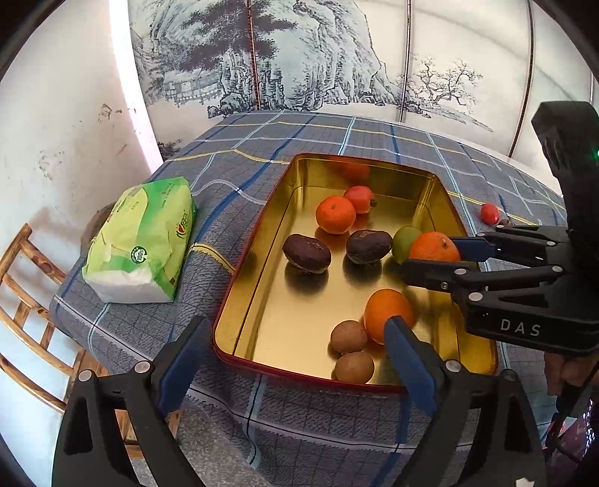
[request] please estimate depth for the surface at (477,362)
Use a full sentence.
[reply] The distance from the camera to the surface at (477,362) comes out to 110 mm.
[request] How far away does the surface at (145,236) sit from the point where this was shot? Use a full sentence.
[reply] Along the camera's viewing axis, the surface at (145,236) is 169 mm out.
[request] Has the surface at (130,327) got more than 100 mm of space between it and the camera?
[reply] Yes.
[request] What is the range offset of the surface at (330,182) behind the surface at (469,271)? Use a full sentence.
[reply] Subtracting the depth of the surface at (469,271) from that of the surface at (330,182) gives 179 mm.
